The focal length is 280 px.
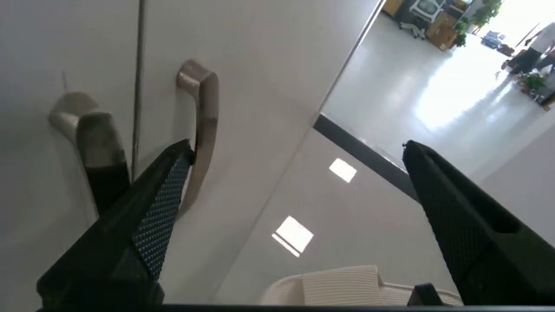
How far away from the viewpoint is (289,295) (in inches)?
10.60
